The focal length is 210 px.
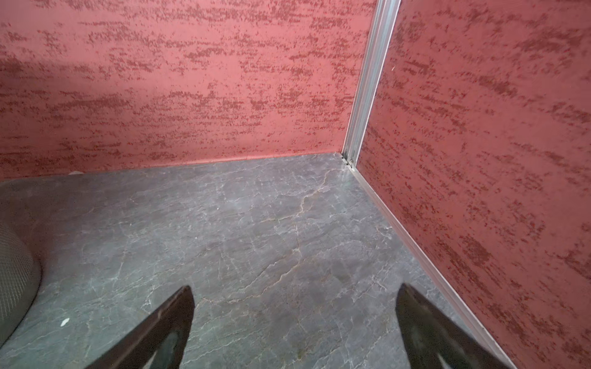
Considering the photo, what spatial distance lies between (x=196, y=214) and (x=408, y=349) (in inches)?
13.52

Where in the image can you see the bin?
(15, 271)

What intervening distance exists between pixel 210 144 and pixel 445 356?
0.49 metres

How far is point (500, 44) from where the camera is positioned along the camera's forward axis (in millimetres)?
247

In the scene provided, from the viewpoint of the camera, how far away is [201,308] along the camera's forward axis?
0.808 feet

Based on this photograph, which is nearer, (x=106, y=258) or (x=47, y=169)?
(x=106, y=258)

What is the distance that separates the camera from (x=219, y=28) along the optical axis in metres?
0.36

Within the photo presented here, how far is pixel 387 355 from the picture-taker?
0.735 feet

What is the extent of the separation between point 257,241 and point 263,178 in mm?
151

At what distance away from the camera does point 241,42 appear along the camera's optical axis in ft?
1.25

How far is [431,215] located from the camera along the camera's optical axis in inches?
14.30

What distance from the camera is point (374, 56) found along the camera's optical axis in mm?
438

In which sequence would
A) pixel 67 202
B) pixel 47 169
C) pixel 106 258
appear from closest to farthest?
pixel 106 258
pixel 67 202
pixel 47 169

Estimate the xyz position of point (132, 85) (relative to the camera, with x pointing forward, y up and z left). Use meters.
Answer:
(0.375, 0.158, 0.287)

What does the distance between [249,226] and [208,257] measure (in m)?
0.07

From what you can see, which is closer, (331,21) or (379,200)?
(331,21)

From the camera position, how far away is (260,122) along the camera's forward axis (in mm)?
478

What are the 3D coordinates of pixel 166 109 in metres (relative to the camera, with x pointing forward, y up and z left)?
(0.411, 0.129, 0.247)
